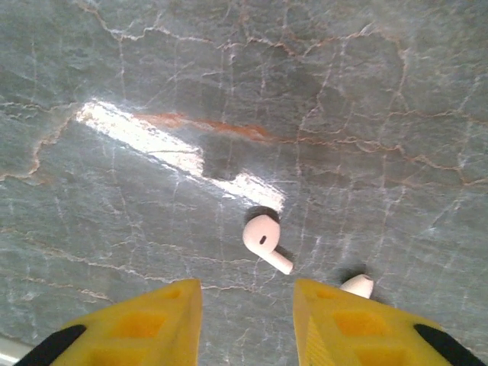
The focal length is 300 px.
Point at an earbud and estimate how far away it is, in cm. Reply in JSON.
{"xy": [261, 230], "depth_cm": 12.6}
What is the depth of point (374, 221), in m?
0.128
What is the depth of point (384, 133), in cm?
11.0
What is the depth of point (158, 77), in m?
0.106
